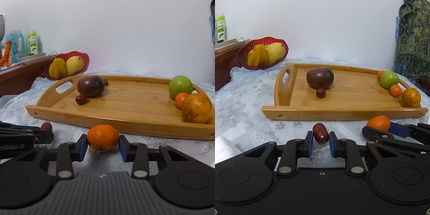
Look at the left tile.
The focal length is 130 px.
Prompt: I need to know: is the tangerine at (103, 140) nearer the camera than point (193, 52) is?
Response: yep

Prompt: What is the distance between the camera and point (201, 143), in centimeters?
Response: 15.6 cm

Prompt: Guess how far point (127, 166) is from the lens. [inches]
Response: 5.7 in

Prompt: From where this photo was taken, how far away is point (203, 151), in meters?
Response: 0.141 m

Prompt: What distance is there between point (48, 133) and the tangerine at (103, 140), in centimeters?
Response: 8.7 cm

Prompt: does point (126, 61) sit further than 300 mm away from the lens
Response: yep

